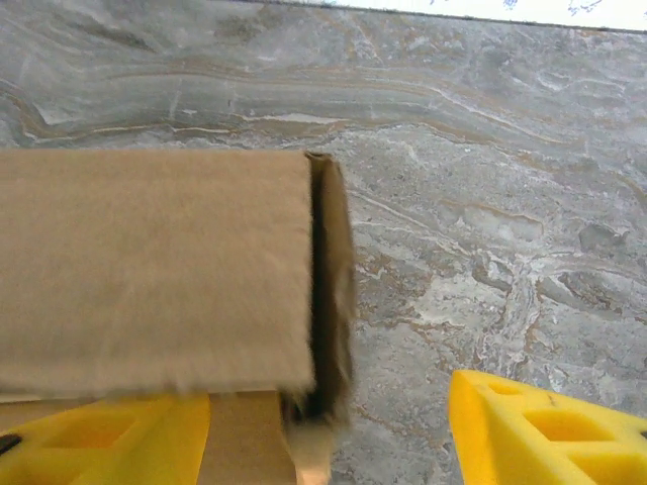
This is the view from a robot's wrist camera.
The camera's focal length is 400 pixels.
**what's the real distance the spot at (364, 89) to the spot at (274, 83)
Round it.**
roughly 6 cm

**what's the real distance the spot at (69, 308) to the spot at (107, 178)
Round it.**
roughly 3 cm

**what's the real distance the spot at (34, 20) to the spot at (592, 296)
Round it.**
roughly 42 cm

**Estimate depth: the spot at (107, 178). Round it.**
7 cm, roughly.

**What's the front-to-back distance from the spot at (592, 296) to the spot at (274, 83), relative to the camera? Round it.**
Something like 4 cm.

**please estimate depth for the spot at (34, 20)
Round it.**
28 cm from the camera.

**Less than 4 cm from the camera: is that where the spot at (69, 308) is?**
no

**Which is nearest the camera out of the spot at (364, 89) and the spot at (424, 319)?**
The closer one is the spot at (424, 319).

